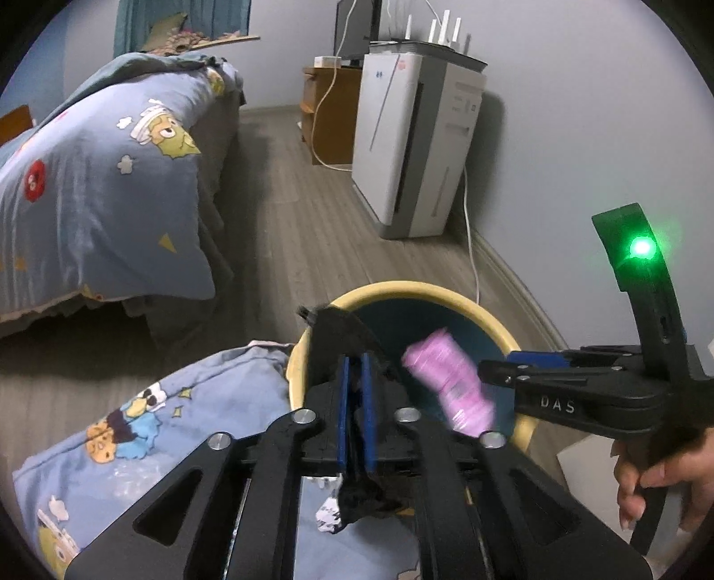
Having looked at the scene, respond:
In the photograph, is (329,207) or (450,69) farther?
(329,207)

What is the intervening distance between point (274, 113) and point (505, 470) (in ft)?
9.397

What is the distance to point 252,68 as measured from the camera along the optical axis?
1.838 meters

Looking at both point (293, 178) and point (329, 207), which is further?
point (293, 178)

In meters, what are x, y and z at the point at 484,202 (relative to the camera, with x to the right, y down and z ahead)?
(0.384, -0.278, 0.731)

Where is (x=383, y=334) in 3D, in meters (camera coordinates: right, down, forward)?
(0.035, 0.054, 0.362)

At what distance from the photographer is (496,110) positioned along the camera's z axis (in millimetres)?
569

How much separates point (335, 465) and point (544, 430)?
0.626 meters

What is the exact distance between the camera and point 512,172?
1.960ft

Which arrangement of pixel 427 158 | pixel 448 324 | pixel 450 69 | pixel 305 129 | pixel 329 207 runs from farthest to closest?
pixel 305 129 → pixel 329 207 → pixel 427 158 → pixel 450 69 → pixel 448 324

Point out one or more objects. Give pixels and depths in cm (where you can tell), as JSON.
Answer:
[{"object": "black bag", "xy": [339, 334]}, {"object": "blue cartoon quilt", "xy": [99, 177]}, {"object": "wrapper", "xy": [451, 384], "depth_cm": 21.7}, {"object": "white air purifier", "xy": [414, 147], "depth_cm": 62.6}]

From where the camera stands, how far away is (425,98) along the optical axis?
0.526m

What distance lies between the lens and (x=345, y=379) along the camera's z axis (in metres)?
0.100

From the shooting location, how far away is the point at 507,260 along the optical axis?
2.280ft

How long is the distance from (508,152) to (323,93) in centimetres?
83.3

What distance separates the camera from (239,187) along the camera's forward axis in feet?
3.305

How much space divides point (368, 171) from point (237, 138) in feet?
4.157

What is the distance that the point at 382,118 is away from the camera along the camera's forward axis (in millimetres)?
659
